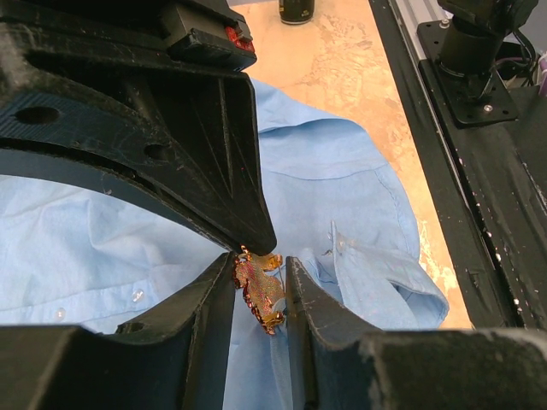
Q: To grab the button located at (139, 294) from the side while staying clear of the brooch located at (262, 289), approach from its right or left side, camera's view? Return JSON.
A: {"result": "left"}
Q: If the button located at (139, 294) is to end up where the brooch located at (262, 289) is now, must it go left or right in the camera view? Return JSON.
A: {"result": "right"}
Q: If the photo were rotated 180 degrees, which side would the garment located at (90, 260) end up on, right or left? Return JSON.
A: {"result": "right"}
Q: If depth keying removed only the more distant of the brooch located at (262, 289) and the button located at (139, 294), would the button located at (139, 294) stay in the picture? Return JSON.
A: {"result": "no"}
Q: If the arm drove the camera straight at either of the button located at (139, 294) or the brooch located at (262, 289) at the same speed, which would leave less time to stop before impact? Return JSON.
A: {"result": "the brooch"}
